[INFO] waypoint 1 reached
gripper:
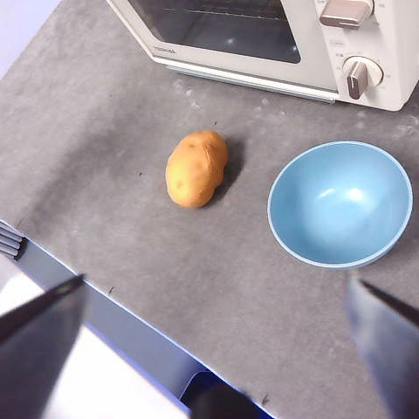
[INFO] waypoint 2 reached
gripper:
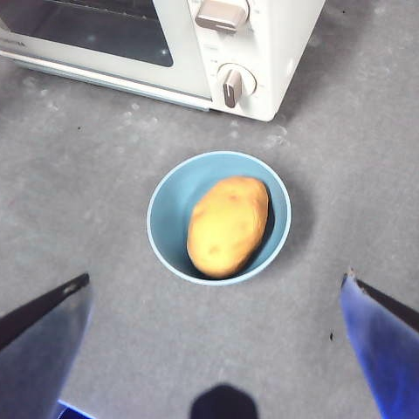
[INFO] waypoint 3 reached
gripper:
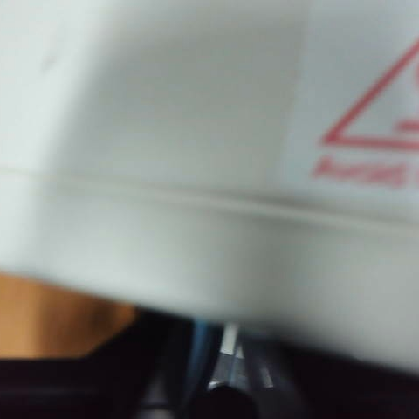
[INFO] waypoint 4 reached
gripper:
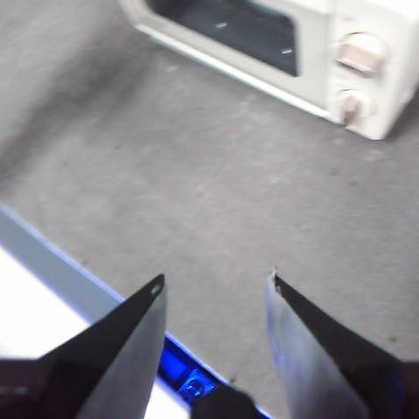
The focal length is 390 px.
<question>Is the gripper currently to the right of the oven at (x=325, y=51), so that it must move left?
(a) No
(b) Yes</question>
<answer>(a) No</answer>
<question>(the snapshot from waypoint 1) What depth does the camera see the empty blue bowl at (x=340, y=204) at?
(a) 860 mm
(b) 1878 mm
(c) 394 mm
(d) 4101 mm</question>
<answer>(c) 394 mm</answer>
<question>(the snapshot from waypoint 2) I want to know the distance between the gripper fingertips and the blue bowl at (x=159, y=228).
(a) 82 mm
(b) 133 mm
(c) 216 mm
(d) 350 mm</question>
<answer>(c) 216 mm</answer>
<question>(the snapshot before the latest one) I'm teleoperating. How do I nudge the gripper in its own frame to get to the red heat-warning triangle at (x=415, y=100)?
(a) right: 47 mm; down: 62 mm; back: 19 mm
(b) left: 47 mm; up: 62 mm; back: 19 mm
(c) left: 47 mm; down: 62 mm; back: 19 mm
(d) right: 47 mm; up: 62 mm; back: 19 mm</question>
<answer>(d) right: 47 mm; up: 62 mm; back: 19 mm</answer>
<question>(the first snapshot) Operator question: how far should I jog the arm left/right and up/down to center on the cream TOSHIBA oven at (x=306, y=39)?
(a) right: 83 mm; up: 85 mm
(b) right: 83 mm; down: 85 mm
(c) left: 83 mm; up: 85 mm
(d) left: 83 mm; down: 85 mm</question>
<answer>(a) right: 83 mm; up: 85 mm</answer>
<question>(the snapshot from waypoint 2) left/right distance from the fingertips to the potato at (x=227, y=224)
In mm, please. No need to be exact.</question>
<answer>right: 9 mm</answer>
